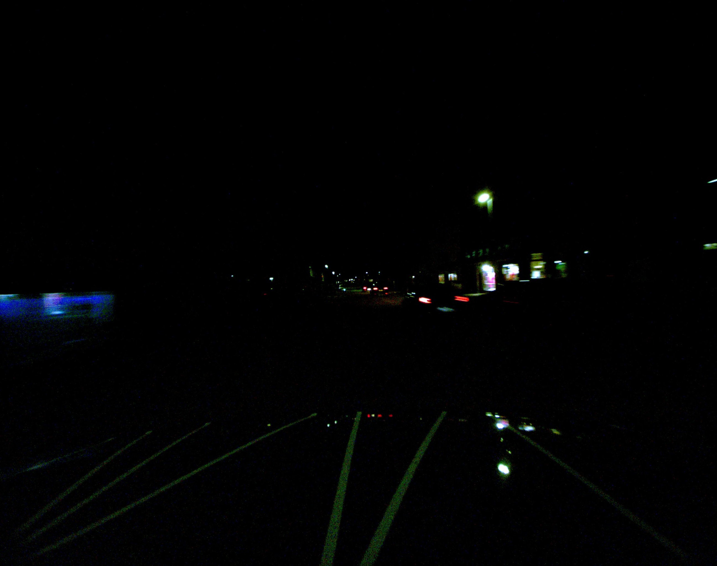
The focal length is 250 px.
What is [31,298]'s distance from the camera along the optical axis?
4.57 meters

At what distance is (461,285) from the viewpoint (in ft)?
105

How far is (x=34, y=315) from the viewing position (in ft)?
16.5

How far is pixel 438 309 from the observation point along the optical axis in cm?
790

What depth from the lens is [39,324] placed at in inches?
202

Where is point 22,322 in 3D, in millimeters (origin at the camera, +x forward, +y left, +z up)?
(4893, 6562, -714)

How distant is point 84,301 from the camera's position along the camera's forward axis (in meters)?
5.66

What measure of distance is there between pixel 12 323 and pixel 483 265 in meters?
25.9

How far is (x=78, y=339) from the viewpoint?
5607 mm

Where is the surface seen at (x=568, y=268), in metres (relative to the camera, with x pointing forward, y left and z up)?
(15.92, -13.18, 1.12)

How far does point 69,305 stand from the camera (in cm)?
568

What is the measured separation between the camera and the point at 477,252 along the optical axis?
24.1 meters

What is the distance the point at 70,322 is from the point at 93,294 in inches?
34.0

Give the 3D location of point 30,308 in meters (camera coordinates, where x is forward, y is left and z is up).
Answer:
(5.02, 6.57, -0.46)
